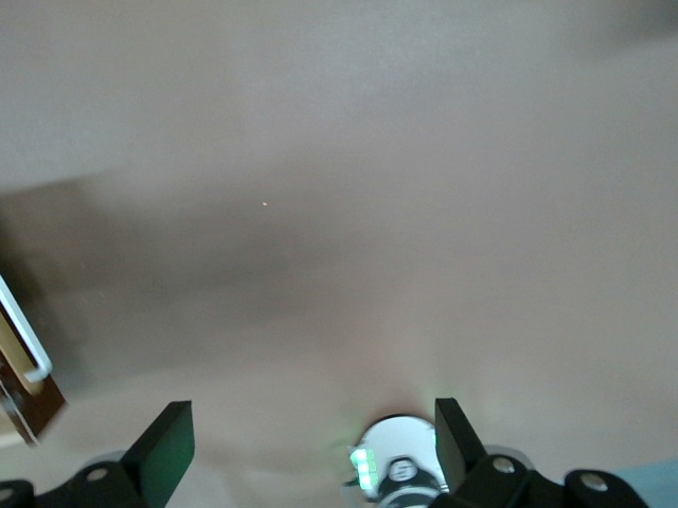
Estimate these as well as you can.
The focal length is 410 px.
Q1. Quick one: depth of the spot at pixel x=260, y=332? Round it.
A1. Roughly 71 centimetres from the viewpoint.

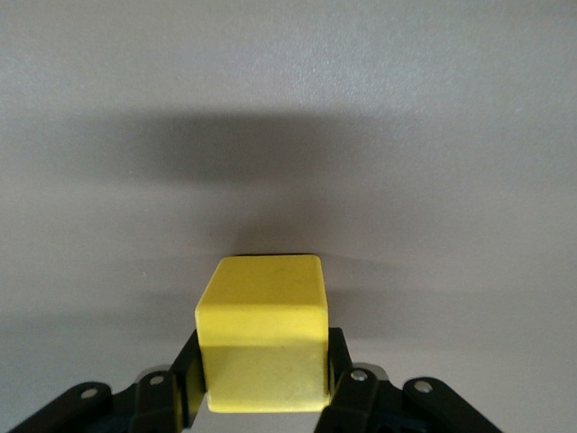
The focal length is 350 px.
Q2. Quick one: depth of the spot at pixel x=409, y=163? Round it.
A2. Roughly 16 centimetres from the viewpoint.

